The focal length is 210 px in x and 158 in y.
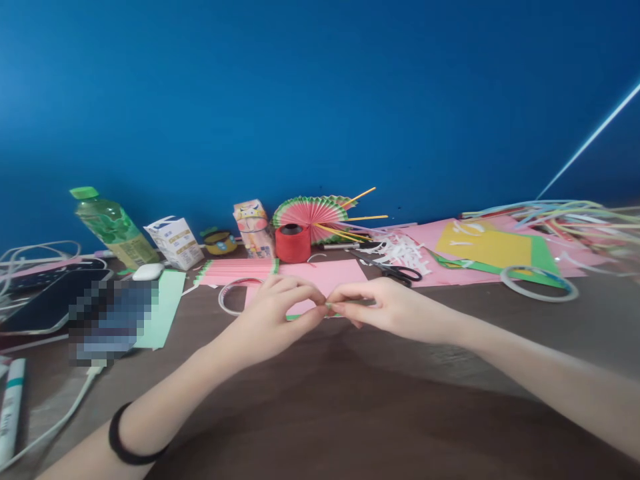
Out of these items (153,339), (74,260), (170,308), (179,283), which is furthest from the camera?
(74,260)

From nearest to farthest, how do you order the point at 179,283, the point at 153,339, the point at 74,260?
the point at 153,339
the point at 179,283
the point at 74,260

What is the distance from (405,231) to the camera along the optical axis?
0.533m

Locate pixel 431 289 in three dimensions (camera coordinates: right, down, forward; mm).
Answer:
(178, 108, 378)

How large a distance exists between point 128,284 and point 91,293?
2.64 inches

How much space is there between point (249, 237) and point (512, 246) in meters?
0.526

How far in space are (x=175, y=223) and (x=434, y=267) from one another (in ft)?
1.560

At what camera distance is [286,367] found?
0.241 m

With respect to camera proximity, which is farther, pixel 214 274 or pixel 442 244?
pixel 442 244

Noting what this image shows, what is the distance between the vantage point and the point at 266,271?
0.385 m

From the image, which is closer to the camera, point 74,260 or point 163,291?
point 163,291

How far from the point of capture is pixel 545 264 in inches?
17.39

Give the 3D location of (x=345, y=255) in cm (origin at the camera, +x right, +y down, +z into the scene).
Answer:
(4.9, 4.2, 45.4)

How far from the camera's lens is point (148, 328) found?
27.0cm

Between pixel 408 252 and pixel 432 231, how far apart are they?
0.119 metres

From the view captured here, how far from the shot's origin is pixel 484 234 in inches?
20.23

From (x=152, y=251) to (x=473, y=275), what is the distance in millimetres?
603

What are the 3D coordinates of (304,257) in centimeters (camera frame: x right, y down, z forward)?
(-3.2, 4.5, 42.2)

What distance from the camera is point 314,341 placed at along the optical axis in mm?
272

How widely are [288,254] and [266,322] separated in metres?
0.236

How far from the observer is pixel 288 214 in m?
0.408

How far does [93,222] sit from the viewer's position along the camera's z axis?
29.4cm

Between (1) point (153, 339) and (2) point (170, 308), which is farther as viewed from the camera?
(2) point (170, 308)
